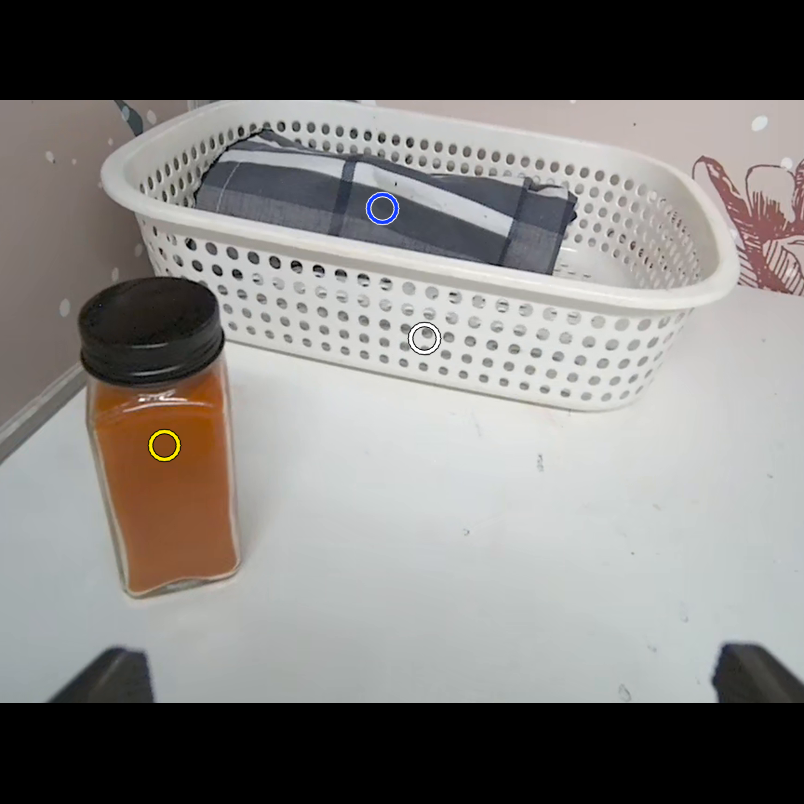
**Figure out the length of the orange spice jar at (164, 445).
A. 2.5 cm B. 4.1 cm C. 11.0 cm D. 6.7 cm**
C

